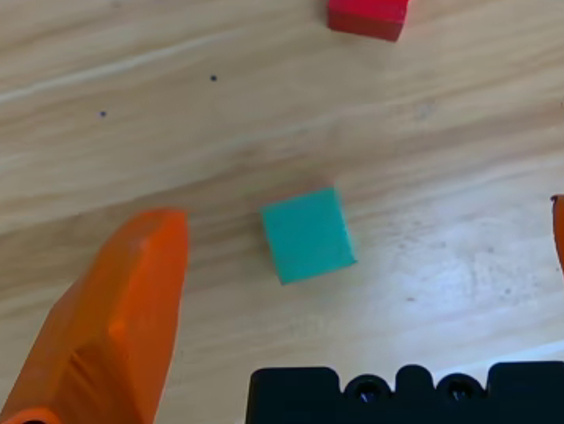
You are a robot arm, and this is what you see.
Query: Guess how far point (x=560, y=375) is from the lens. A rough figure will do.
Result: 8 cm
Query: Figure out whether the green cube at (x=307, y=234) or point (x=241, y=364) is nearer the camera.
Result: the green cube at (x=307, y=234)
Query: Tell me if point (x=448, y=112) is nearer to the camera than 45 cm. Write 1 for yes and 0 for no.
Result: 1
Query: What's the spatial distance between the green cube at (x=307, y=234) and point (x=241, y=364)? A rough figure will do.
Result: 10 cm
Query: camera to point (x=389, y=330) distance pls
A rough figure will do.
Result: 35 cm
